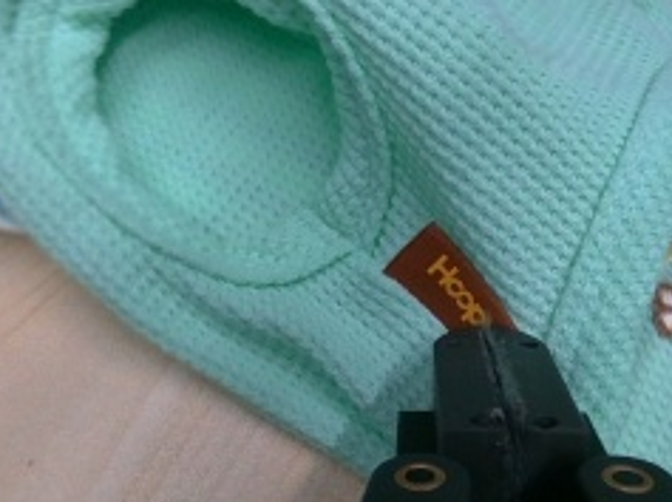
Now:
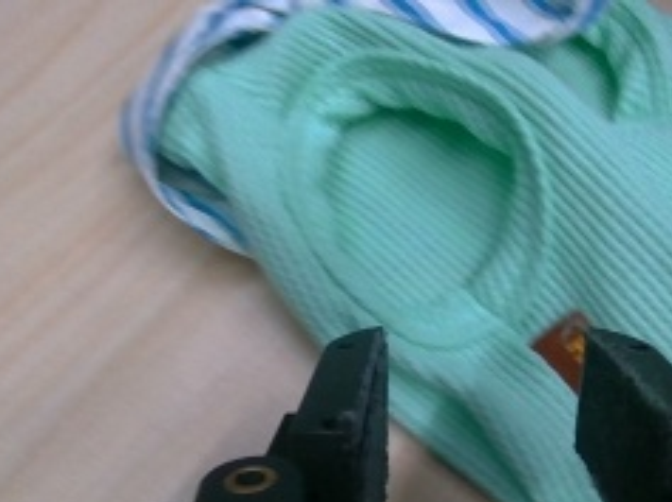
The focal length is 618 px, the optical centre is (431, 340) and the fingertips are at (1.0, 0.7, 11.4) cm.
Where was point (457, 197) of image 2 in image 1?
[283, 97]
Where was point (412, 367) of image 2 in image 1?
[239, 314]
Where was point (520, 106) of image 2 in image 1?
out of view
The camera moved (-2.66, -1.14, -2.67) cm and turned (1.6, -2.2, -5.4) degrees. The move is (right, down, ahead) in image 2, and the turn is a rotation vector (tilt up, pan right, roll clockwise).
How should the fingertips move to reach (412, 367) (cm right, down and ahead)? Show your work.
Same point in image 1: (239, 314)
Lens distortion: small
With the camera's turn undone = (239, 314) rotated by (-1.6, 2.2, 5.4) degrees = (267, 315)
Disparity in x = 267 - 412 = -145 px
Pixels from centre = 267 - 431 = -164 px
Depth = (focal length · move right - pixels from centre · move ahead) / disparity = (618 · (-2.66) - (-164) · (-2.67)) / (-145) = (-1643.88 - 437.88) / (-145) = -2081.76 / (-145) = 14.4 cm
Right of the camera = (x - centre x) · depth / focal length = (412 - 431) · 14.4 / 618 = -0.4 cm
Down from the camera = (y - centre y) · depth / focal length = (367 - 340) · 14.4 / 618 = 0.6 cm
Offset = (right, down, depth) - fingertips = (-0.4, 0.6, 14.4) - (1.0, 0.7, 11.4) = (-1.4, -0.1, 3.0) cm
Between the fingers? no
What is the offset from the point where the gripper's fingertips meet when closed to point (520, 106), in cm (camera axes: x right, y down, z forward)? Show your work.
Same point in image 1: out of view, so can't triangulate
Depth ≈ 15.1 cm
Right of the camera = (x - centre x) · depth / focal length = (520 - 431) · 15.1 / 618 = 2.2 cm
Down from the camera = (y - centre y) · depth / focal length = (106 - 340) · 15.1 / 618 = -5.7 cm
Offset = (right, down, depth) - fingertips = (2.2, -5.7, 15.1) - (1.0, 0.7, 11.4) = (1.2, -6.4, 3.7) cm
Between the fingers? no
